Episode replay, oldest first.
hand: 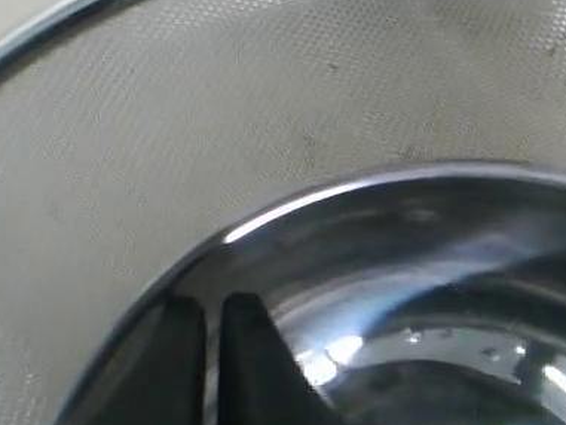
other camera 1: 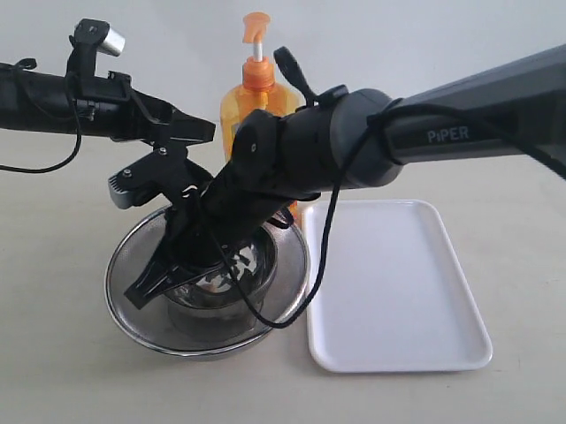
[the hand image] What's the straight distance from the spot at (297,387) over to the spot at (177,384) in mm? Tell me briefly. 14 millimeters or so.
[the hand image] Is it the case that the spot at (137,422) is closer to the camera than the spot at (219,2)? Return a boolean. true
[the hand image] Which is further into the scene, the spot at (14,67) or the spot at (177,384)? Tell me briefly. the spot at (14,67)
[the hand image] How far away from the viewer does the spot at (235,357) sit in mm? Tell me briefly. Roughly 96 millimeters.
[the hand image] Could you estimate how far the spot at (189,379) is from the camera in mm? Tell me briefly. 90 millimeters from the camera.
